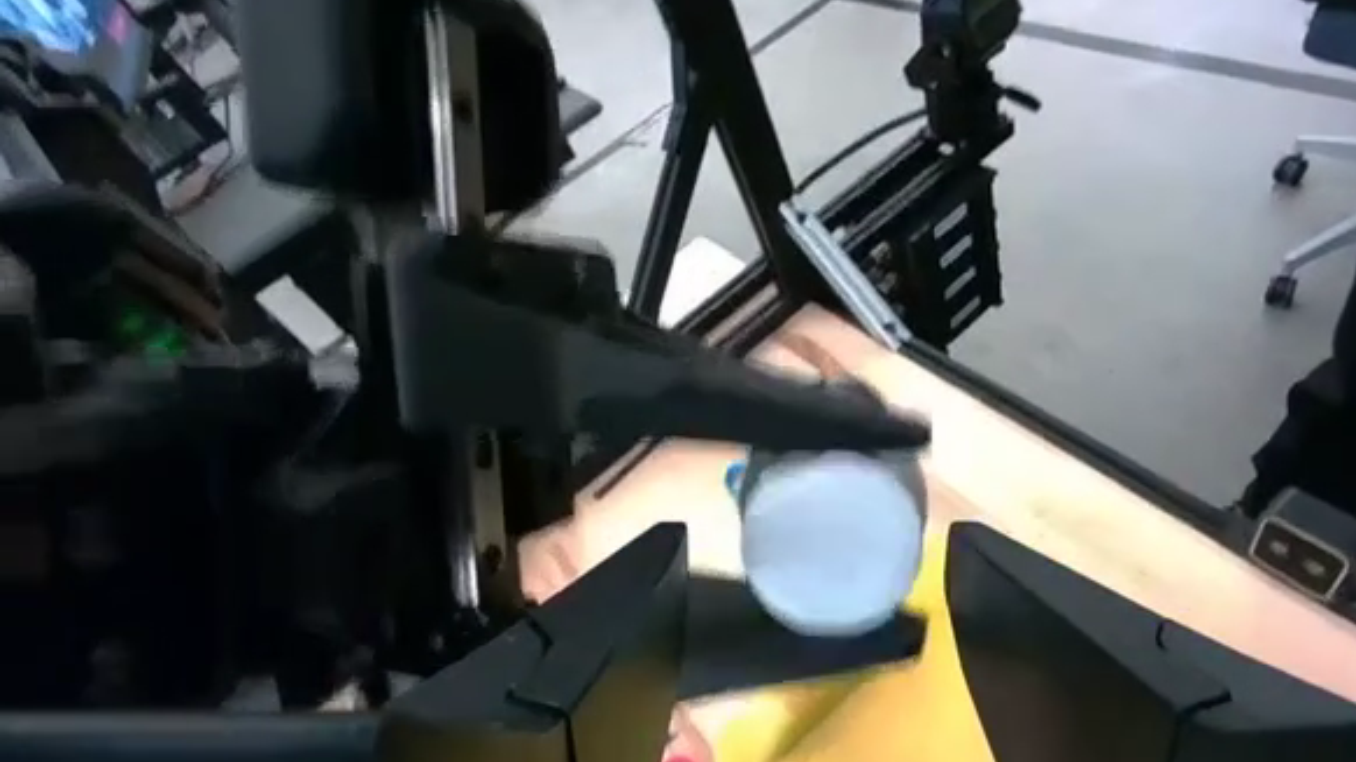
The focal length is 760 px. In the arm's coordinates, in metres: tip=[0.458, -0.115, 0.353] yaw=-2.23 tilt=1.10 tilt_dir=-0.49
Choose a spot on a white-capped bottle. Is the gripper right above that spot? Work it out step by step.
White-capped bottle: at (830, 537)
Spot straight below the gripper: (824, 557)
Error right in the picture ≈ 0.002 m
Error up in the picture ≈ 0.003 m
Picture right, in the arm's axes = (cos(yaw), sin(yaw)) = (cos(-2.23), sin(-2.23)) = (-0.612, -0.790)
Picture up, in the arm's axes = (-sin(yaw), cos(yaw)) = (0.790, -0.612)
Move = error right × picture right + error up × picture up = 0.002 × (-0.612, -0.790) + 0.003 × (0.790, -0.612) = (0.001, -0.003) m
Target = tip + move = (0.458, -0.115) + (0.001, -0.003) = (0.459, -0.118) m
Distance to move = √(0.001² + (-0.003)²) = 0.003 m
Lined up (within 0.02 m)? 0.003 < 0.02, so yes
